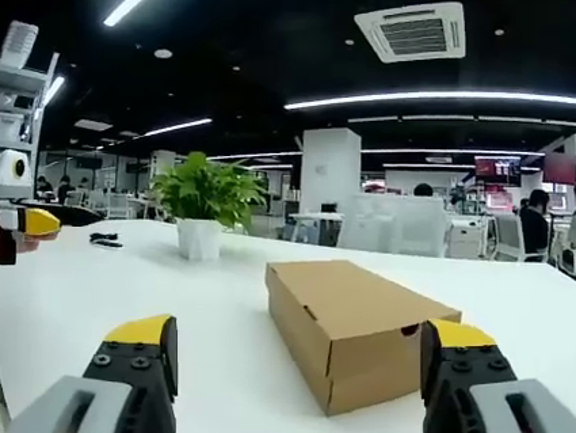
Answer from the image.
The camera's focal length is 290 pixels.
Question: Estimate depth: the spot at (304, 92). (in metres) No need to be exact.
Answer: About 3.8 metres

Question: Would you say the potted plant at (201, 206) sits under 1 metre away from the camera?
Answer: Yes

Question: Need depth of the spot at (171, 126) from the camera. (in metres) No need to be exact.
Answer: About 5.0 metres

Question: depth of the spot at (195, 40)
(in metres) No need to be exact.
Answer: About 2.5 metres

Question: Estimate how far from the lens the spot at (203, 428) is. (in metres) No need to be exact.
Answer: About 0.2 metres

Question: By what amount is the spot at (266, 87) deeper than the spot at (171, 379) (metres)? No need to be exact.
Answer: About 3.6 metres

